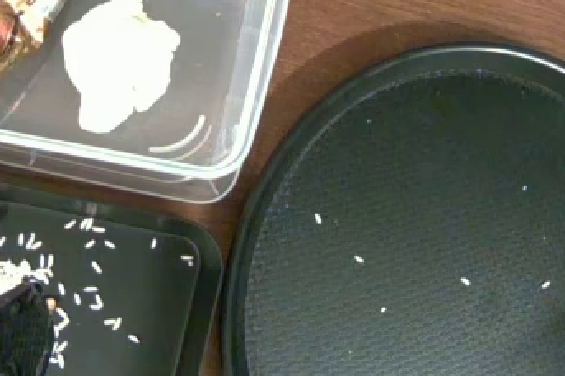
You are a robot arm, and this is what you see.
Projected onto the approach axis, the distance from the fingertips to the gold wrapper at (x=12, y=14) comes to 21.8 cm.
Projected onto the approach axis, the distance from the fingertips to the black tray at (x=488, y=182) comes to 25.0 cm.
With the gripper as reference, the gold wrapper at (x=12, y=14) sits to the left.
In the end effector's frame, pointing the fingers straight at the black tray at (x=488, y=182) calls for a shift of 12.2 cm right and 13.4 cm down.
